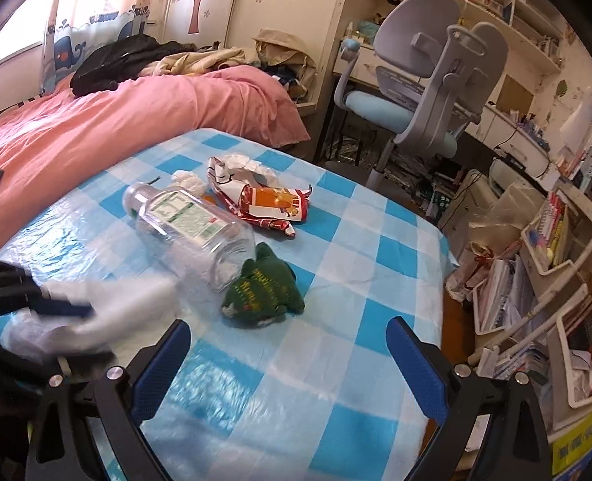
What's the camera depth reading for the spot at <83, 203>?
A. 22.5 centimeters B. 47.4 centimeters
Answer: A
Which is more close to camera, the green wrapper at <265, 293> or the table cover at <340, 242>?
A. the table cover B. the green wrapper
Answer: B
Give me the depth of the spot at <343, 175>.
A. 50.4 centimeters B. 99.0 centimeters
Answer: B
